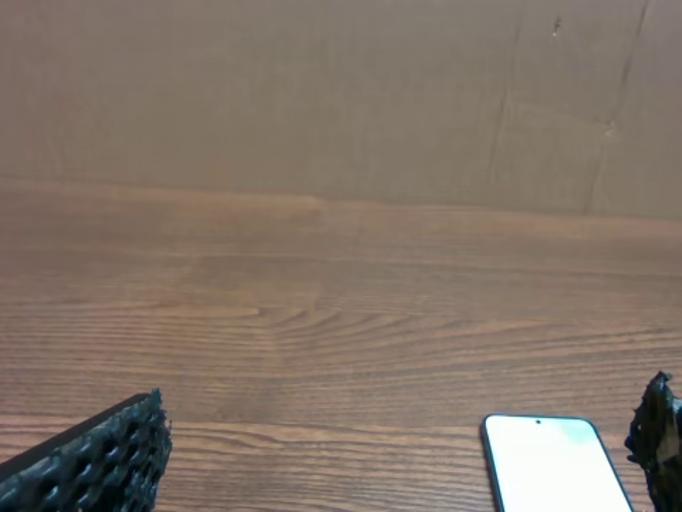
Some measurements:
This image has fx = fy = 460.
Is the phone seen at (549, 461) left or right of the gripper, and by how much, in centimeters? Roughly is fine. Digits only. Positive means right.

+10

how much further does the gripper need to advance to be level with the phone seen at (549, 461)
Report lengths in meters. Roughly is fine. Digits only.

0.13

